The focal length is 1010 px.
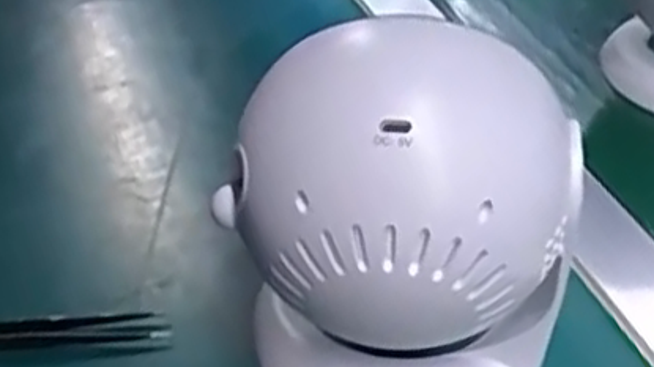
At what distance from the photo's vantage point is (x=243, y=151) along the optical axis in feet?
1.122

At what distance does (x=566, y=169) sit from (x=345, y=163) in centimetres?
7.7

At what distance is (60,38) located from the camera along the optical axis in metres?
0.647

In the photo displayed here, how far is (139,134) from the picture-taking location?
52.6 centimetres

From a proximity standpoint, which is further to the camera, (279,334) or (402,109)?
(279,334)

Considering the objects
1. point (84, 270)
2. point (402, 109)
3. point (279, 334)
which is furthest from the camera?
point (84, 270)

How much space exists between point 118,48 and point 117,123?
0.300 feet

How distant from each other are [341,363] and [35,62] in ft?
1.125

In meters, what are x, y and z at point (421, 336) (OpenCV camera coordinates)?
(0.032, 0.052, 0.343)

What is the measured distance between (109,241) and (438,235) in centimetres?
19.3

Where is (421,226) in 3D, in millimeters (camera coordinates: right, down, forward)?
(28, 13, 306)

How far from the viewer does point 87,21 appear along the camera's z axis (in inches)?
25.41

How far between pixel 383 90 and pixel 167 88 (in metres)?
0.275

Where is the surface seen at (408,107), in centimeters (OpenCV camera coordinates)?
(2.5, -2.3, 30.9)

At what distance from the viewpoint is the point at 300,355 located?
0.387 m

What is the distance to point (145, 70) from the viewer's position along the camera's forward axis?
0.590 meters

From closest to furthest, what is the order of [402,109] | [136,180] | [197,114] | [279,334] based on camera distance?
[402,109] < [279,334] < [136,180] < [197,114]

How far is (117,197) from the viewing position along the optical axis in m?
0.474

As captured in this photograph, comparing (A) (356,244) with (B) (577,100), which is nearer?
(A) (356,244)

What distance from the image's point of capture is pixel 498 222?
12.33 inches

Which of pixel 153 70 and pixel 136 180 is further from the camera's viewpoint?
pixel 153 70

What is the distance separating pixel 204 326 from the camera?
16.08 inches

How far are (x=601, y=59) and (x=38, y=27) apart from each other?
1.169ft
